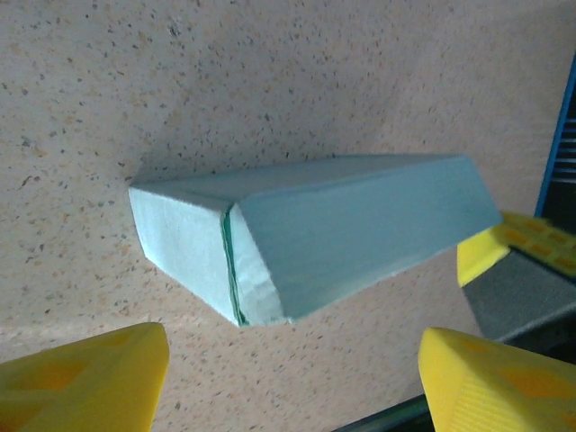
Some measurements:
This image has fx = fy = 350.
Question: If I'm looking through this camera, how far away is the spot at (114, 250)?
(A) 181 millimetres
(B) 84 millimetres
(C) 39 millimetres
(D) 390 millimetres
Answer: (A) 181 millimetres

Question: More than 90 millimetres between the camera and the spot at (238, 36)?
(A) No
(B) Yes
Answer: (B) Yes

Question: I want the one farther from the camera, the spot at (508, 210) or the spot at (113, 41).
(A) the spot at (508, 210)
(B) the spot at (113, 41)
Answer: (A) the spot at (508, 210)

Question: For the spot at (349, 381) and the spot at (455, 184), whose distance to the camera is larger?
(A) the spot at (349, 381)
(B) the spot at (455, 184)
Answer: (A) the spot at (349, 381)

